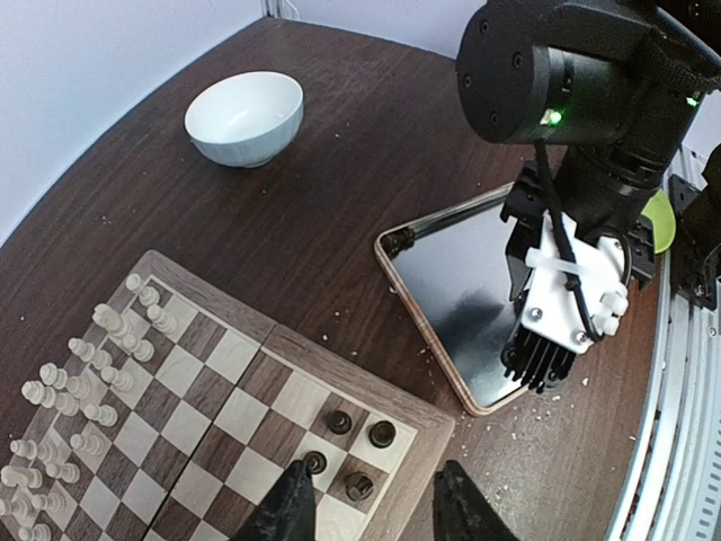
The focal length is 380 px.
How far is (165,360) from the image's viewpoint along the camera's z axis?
24.8cm

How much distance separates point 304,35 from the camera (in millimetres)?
522

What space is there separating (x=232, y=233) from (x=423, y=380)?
0.211 metres

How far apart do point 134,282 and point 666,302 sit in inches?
19.02

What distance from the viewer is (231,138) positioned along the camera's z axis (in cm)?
36.8

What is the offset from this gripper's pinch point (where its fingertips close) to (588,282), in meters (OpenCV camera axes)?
(0.103, -0.053, 0.069)

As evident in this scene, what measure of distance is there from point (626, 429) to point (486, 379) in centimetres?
13.8

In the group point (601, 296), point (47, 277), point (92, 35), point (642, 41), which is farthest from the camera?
point (92, 35)

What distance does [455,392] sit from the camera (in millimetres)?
270

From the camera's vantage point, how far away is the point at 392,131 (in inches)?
15.84

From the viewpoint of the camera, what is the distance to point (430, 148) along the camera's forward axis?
1.280 ft

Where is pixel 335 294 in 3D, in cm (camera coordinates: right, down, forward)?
(-2.9, 1.0, 30.5)

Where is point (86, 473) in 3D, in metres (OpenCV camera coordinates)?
(-0.211, 0.142, 0.201)

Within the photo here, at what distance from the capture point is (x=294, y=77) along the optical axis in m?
0.457

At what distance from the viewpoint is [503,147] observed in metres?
0.397

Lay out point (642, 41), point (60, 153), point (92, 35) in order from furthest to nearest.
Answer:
point (60, 153) → point (92, 35) → point (642, 41)

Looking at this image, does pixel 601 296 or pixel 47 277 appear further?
pixel 47 277

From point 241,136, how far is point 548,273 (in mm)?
340

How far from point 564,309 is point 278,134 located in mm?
276

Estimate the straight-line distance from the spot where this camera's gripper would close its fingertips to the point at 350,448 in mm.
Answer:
145

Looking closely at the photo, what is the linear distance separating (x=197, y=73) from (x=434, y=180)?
0.399 m

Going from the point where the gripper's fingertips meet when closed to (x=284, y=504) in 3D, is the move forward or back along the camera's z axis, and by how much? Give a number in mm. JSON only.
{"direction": "back", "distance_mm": 23}

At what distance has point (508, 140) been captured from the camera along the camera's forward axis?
129mm

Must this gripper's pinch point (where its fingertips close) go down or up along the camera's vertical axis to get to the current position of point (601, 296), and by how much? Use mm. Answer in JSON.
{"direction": "up", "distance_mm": 46}

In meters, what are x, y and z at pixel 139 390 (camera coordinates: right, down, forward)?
(-0.170, 0.080, 0.235)

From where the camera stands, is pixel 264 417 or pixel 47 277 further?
pixel 47 277

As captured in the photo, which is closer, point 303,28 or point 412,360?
point 412,360
